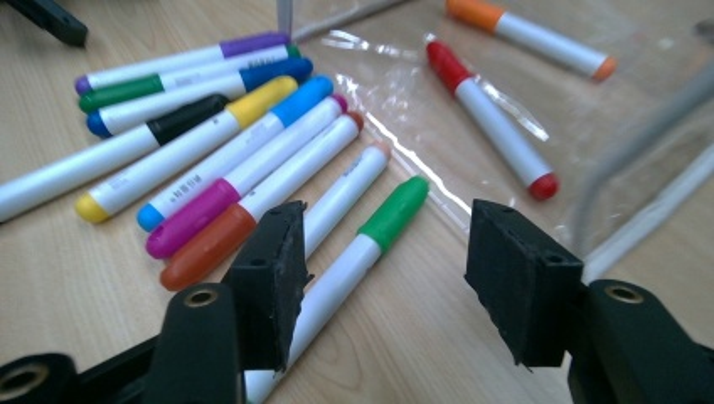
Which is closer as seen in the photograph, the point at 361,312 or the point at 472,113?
the point at 361,312

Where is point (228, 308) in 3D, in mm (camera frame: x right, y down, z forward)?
(-22, 19, 64)

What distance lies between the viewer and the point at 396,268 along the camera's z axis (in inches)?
6.98

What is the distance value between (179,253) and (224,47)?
0.147m

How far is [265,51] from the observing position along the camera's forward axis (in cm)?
24.1

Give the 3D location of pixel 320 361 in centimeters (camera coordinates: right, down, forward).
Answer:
(-1.5, 6.7, 15.3)

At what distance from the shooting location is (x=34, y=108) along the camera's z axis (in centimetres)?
22.3

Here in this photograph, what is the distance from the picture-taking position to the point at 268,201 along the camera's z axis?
7.09 inches

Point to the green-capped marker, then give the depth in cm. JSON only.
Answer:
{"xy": [362, 244], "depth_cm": 17.0}

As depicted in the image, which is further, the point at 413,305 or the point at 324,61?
the point at 324,61

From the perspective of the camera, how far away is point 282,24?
252 millimetres

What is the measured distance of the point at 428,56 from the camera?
0.848ft

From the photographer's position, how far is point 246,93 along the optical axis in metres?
0.227

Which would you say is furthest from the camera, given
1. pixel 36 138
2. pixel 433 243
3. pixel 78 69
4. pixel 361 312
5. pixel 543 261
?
pixel 78 69

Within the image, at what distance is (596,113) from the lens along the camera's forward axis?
0.794 ft

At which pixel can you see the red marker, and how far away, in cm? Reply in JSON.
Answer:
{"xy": [489, 118], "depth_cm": 21.8}

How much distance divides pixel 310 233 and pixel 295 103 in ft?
0.277

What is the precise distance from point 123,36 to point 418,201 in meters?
0.249

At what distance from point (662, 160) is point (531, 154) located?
0.093 meters
